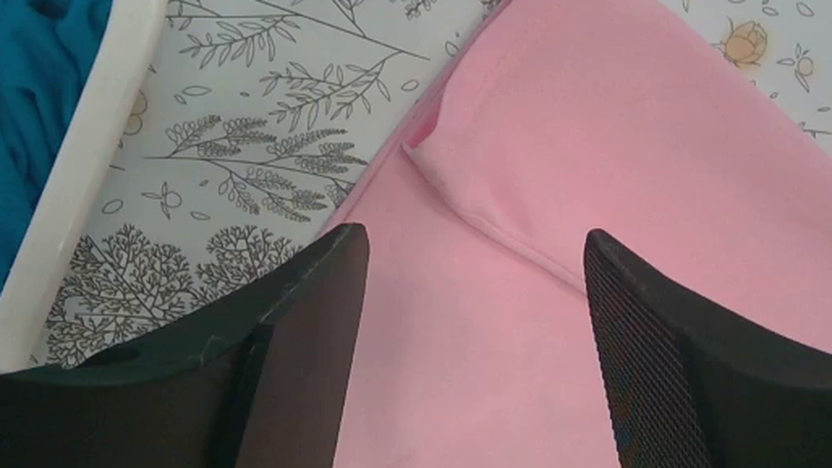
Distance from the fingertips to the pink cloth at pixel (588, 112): 0.116 metres.
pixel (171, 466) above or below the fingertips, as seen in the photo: Below.
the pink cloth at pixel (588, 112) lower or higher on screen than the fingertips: Higher.
